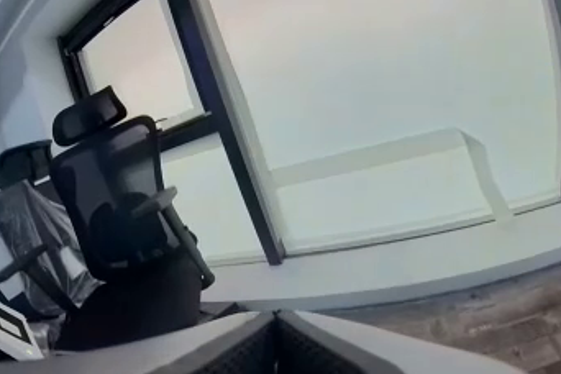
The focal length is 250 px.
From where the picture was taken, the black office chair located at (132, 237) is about 0.916 m away.
